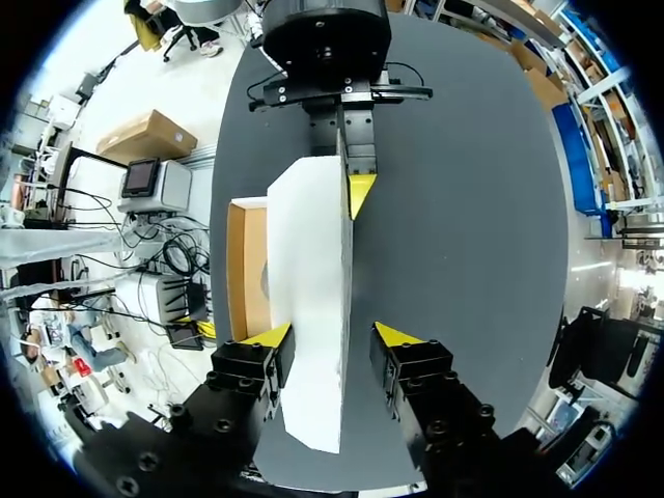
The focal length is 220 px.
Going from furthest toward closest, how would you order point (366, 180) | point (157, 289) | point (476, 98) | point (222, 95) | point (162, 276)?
1. point (222, 95)
2. point (162, 276)
3. point (157, 289)
4. point (476, 98)
5. point (366, 180)

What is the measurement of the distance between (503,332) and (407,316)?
201 millimetres

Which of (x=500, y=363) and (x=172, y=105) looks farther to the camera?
(x=172, y=105)

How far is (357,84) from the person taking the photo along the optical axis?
0.388 feet

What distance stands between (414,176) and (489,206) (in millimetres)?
134

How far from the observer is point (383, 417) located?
28.1cm

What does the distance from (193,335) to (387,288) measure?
1.198 metres

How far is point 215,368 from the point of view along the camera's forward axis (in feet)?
0.235

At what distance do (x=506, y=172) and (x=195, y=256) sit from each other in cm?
119.4

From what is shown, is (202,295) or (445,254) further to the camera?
(202,295)

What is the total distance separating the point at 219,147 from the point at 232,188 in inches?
3.04

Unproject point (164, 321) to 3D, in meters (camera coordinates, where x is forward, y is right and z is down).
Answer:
(0.768, -0.812, 0.340)

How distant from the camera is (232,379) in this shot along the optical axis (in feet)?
0.220

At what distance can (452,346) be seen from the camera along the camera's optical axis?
0.909 feet

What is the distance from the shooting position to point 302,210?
0.125 metres

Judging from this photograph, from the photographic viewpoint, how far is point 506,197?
0.892 ft

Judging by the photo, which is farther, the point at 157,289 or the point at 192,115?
the point at 192,115

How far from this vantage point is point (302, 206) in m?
0.125

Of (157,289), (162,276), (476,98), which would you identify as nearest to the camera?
(476,98)

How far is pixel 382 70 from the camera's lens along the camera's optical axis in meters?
0.113

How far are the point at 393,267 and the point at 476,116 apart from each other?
30.9 cm

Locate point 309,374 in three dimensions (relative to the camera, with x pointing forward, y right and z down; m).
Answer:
(0.139, -0.018, 0.090)

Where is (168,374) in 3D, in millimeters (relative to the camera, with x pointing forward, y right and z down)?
(1071, -1235, 924)
